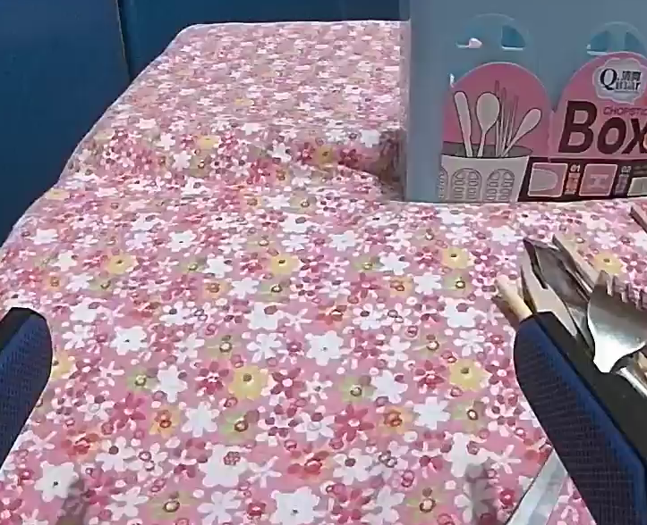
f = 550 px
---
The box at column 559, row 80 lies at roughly 21.9 cm from the camera.
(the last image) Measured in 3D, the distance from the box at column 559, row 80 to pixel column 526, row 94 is 1.7 cm.
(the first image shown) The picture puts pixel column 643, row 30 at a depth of 20.1 cm.
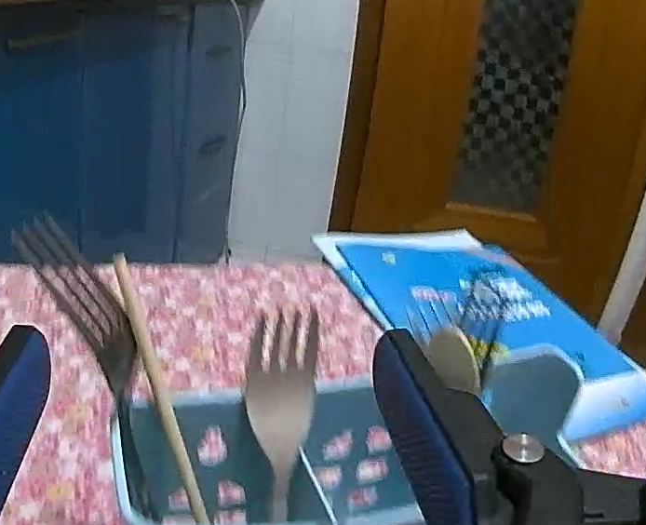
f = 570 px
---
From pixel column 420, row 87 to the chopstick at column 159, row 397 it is 126.6 cm.
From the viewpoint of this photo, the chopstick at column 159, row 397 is 17.7 cm away.
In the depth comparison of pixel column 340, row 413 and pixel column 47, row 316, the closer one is pixel column 340, row 413.
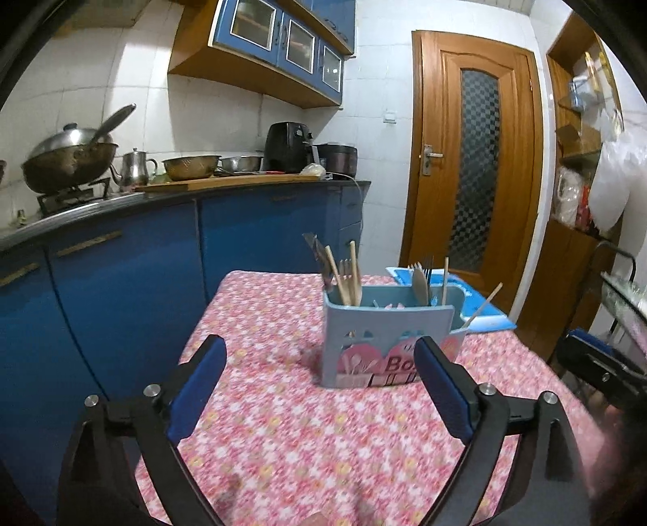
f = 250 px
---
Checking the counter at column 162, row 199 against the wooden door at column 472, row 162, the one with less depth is the counter.
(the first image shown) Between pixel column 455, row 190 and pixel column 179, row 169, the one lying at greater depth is pixel column 179, row 169.
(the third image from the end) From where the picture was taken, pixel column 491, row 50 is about 21.6 cm away.
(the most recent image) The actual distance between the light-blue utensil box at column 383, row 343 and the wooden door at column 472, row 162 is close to 139.7 cm.
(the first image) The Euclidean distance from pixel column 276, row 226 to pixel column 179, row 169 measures 9.3 cm.
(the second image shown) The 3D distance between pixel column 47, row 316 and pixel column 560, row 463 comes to 37.2 cm.
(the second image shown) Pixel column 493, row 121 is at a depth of 136.9 cm.
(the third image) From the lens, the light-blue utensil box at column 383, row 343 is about 25.6 cm away.
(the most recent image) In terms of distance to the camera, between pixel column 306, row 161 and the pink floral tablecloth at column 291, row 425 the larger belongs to pixel column 306, row 161.
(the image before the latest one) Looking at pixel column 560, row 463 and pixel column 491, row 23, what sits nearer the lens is pixel column 560, row 463.
